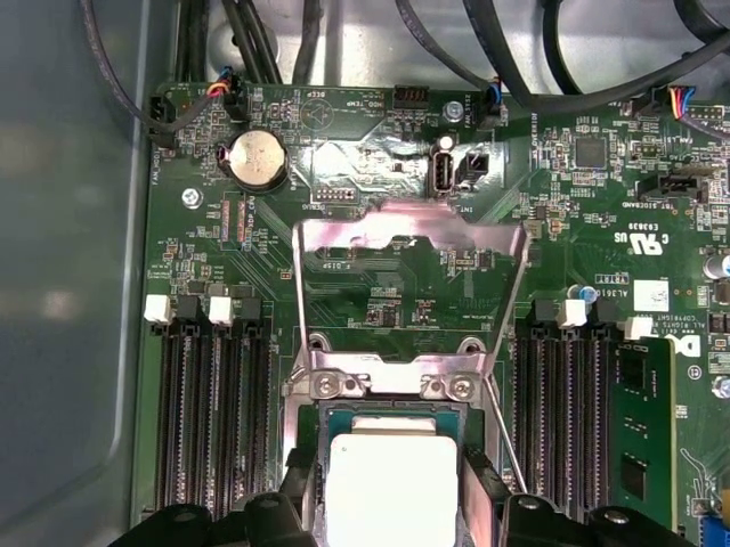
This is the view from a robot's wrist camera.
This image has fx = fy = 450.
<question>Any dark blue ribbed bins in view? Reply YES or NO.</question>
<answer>NO</answer>
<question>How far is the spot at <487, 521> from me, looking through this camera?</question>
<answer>117 mm</answer>
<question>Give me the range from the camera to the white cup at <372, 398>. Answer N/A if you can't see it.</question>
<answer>N/A</answer>
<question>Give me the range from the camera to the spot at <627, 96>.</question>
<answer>163 mm</answer>
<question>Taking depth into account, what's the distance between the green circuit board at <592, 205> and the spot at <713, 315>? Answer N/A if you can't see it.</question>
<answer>59 mm</answer>
